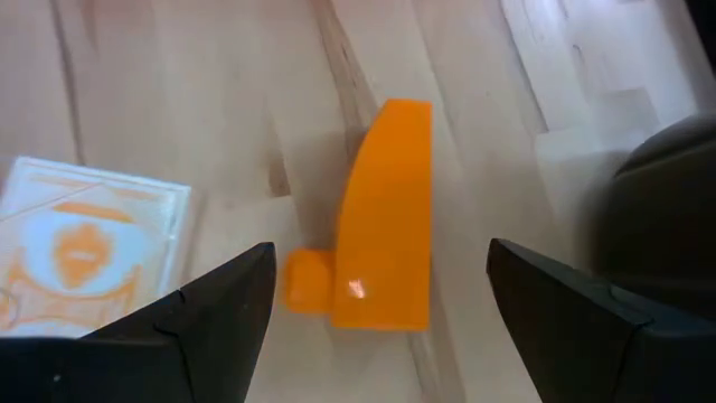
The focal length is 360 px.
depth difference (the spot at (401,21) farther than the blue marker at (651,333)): can't see any blue marker
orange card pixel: (83,252)
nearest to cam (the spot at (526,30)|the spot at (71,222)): the spot at (71,222)
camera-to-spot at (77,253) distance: 140 millimetres
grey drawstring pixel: not visible
